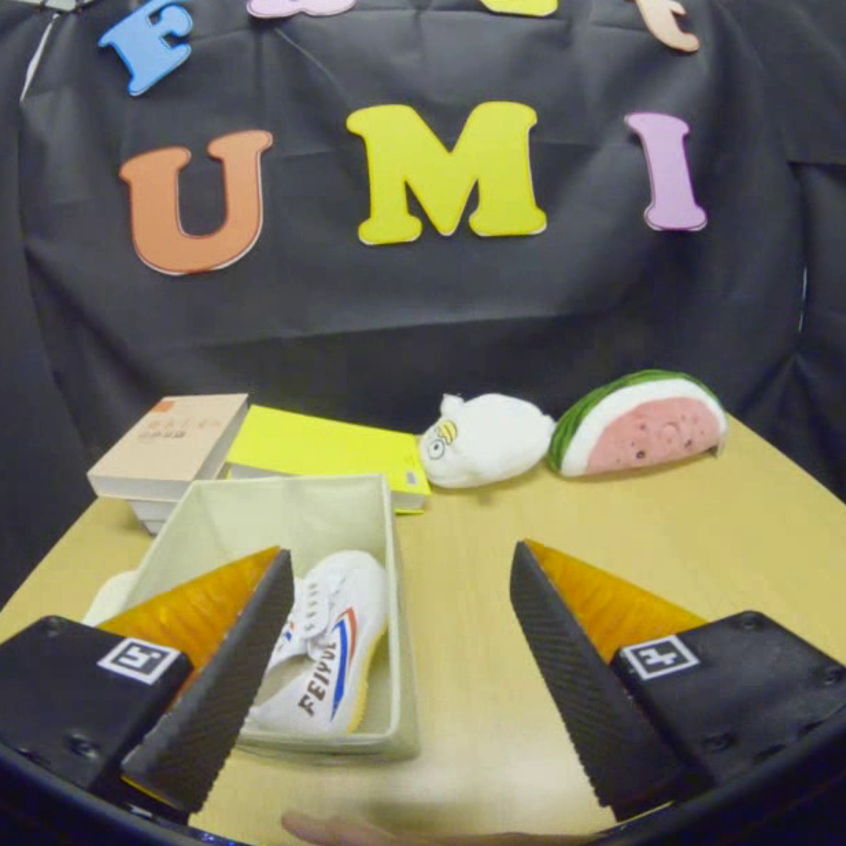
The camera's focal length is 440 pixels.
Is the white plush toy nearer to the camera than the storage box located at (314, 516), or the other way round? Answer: The storage box.
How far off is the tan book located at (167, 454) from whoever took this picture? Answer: 47.5 cm.
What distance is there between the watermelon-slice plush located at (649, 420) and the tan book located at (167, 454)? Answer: 63.6 cm.
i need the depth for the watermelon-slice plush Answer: 54.9 cm.
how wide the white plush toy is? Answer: 17.8 cm.
